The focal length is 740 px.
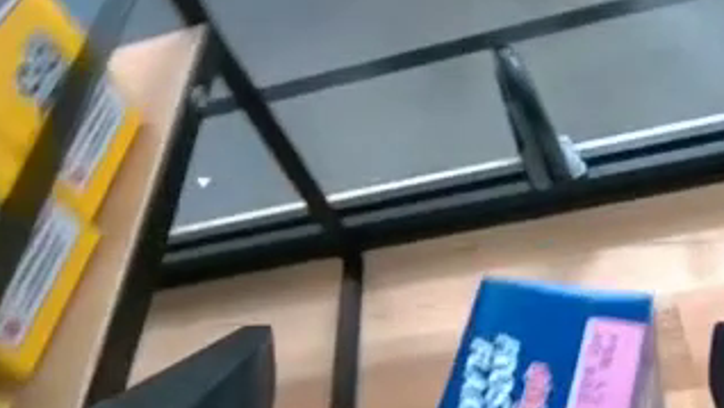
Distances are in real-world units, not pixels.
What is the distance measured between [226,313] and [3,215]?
222mm

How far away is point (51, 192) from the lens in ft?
0.640

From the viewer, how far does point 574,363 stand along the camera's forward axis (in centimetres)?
16.2

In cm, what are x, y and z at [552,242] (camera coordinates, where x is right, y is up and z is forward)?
(8.9, -1.8, 33.9)

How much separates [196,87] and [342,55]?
5.922ft

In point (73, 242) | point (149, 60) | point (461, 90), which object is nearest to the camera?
point (73, 242)

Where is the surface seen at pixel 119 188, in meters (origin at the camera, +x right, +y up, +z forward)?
(-0.068, 0.004, 0.217)

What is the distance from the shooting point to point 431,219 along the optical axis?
0.364m

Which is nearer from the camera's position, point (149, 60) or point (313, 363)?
point (149, 60)

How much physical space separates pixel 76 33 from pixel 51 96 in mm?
22

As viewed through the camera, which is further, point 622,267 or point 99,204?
point 622,267

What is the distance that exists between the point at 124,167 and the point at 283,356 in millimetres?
159

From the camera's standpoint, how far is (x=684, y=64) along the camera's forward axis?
1.565 meters

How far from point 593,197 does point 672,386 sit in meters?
0.102

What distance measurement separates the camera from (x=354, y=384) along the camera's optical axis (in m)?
0.327

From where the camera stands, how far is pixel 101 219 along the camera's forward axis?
211mm

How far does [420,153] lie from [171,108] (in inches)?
56.02

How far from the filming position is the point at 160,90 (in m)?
0.239

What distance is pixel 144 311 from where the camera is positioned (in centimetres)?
19.9

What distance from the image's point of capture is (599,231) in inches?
13.08

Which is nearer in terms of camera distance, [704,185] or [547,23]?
[704,185]

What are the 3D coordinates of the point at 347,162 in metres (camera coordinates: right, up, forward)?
(-0.029, 0.092, 1.705)

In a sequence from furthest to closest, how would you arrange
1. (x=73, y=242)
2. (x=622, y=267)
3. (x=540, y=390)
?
(x=622, y=267) > (x=73, y=242) > (x=540, y=390)
